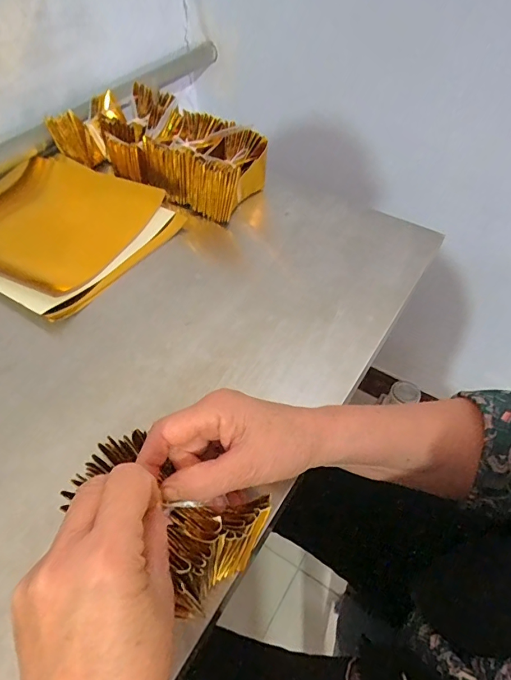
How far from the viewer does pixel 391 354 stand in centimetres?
109.4

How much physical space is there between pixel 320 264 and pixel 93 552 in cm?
39.8

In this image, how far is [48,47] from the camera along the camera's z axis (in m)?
0.637

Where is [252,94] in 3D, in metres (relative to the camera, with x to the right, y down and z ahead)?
(-0.006, -0.476, 0.853)

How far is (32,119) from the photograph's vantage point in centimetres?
64.8

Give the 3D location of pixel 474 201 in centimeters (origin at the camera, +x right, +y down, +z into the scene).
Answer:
(37.8, -23.8, 75.5)

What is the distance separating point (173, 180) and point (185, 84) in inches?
18.10

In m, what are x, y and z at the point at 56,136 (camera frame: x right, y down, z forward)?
(-0.278, -0.284, 0.616)

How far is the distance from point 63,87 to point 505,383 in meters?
1.081

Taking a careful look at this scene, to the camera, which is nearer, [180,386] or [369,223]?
[180,386]

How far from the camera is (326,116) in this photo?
77.2 centimetres

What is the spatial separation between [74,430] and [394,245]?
0.410m

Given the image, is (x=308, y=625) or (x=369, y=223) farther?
(x=308, y=625)

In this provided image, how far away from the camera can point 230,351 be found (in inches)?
17.16

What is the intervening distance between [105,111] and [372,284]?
0.464 m

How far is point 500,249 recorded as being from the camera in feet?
2.559

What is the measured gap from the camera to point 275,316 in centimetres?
46.9

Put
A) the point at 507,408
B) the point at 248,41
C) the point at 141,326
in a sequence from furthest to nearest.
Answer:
the point at 248,41 > the point at 141,326 > the point at 507,408

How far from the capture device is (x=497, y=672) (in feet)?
0.779

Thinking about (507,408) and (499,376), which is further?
(499,376)

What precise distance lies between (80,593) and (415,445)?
238mm

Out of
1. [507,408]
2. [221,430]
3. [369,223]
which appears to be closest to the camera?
[221,430]

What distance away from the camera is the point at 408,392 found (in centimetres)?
97.7
